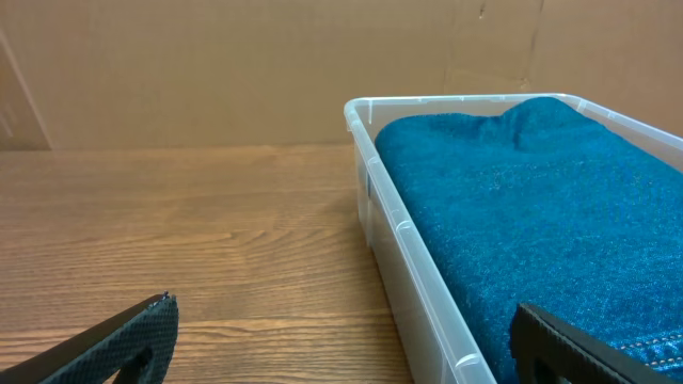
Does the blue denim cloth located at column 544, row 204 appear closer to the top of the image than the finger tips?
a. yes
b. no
a. yes
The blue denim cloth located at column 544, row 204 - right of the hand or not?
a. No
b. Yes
b. Yes
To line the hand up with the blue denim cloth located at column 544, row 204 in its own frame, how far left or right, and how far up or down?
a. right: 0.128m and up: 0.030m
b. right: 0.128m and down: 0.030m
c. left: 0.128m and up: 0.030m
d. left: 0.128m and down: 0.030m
b. right: 0.128m and down: 0.030m
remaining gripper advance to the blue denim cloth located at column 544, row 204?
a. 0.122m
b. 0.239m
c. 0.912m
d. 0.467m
a. 0.122m
